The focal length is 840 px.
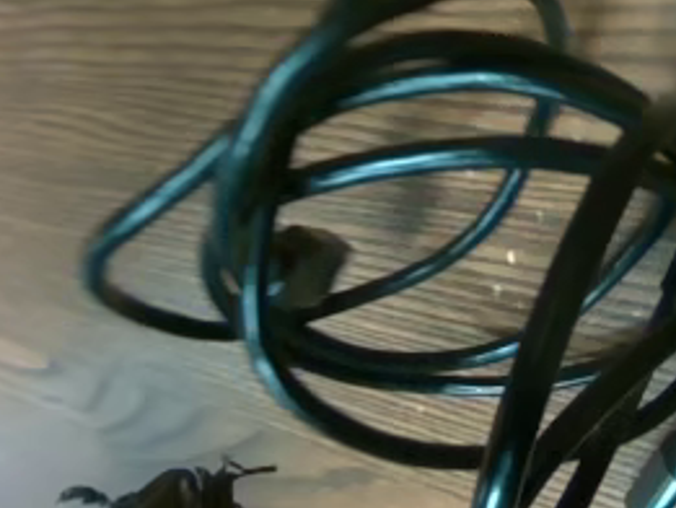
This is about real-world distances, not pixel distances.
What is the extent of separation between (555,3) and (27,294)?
29.6 centimetres

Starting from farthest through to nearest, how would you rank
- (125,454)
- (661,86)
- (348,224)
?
(125,454) > (348,224) > (661,86)

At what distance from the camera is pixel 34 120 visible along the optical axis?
0.325 meters

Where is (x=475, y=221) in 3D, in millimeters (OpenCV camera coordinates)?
(33, -8, 196)

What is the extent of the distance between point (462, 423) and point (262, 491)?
0.352 ft

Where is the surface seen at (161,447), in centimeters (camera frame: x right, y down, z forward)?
(-6.7, 7.5, 35.0)

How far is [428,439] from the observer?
0.243m

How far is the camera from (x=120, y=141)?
0.959 feet

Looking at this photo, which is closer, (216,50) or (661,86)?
(661,86)

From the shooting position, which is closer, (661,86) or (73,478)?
(661,86)

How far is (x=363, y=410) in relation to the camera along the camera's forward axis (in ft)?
0.850

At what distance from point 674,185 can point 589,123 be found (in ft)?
0.170

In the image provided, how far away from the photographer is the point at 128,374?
13.65 inches

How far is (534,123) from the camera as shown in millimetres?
179

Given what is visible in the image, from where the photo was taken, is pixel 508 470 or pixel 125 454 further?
pixel 125 454

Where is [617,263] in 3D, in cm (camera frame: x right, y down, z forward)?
(6.1, 0.2, 17.5)

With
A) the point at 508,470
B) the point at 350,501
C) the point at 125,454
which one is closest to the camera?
the point at 508,470

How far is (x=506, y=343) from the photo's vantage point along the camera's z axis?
0.206 meters

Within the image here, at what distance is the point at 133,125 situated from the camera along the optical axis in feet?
0.930

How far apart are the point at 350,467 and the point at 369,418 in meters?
0.023

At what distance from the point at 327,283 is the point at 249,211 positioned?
0.059 meters

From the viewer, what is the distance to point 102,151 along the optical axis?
0.302m

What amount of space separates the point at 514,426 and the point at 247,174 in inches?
2.00
